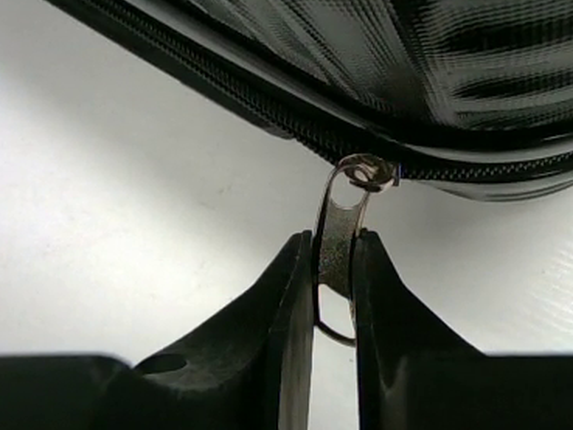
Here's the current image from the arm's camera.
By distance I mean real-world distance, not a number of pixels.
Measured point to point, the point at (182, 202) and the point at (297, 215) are 2 in apart.
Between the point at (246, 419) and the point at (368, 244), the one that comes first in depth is the point at (246, 419).
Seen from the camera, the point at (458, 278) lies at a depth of 10 in.
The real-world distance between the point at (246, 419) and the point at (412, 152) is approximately 4 in.
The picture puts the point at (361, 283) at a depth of 4 in.
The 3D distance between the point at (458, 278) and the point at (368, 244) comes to 5 in.
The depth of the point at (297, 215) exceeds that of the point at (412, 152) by 5 in.
